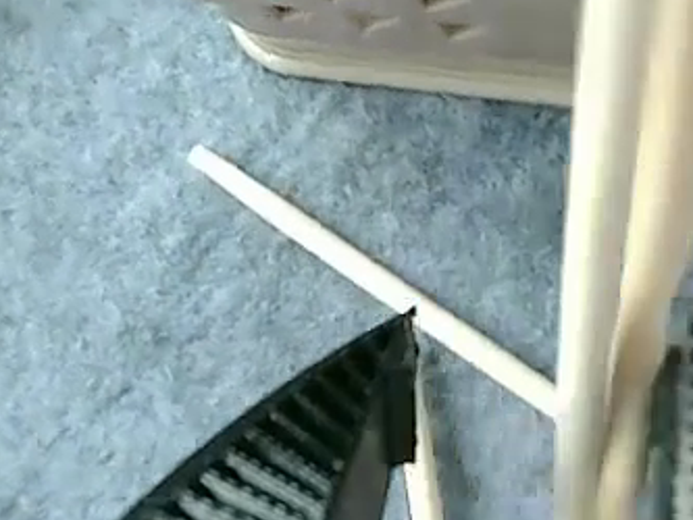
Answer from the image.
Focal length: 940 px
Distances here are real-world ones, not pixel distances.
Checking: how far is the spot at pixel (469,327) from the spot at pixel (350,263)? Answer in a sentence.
distance from the spot at pixel (469,327) to the spot at pixel (350,263) is roughly 2.8cm
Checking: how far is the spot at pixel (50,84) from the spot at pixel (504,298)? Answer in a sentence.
distance from the spot at pixel (50,84) to the spot at pixel (504,298) is roughly 11.4cm
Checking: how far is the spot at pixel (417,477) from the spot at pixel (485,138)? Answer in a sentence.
distance from the spot at pixel (417,477) to the spot at pixel (485,138) is roughly 6.6cm
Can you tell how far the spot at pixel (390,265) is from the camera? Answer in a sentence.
In this image, the depth of the spot at pixel (390,265) is roughly 18.7cm.
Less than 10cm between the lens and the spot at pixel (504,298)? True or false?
false
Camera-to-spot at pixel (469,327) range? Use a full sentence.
The distance from the camera to the spot at pixel (469,327) comes out to 17.9cm.
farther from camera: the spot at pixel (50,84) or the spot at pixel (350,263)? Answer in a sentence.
Out of the spot at pixel (50,84) and the spot at pixel (350,263), the one further from the camera is the spot at pixel (50,84).
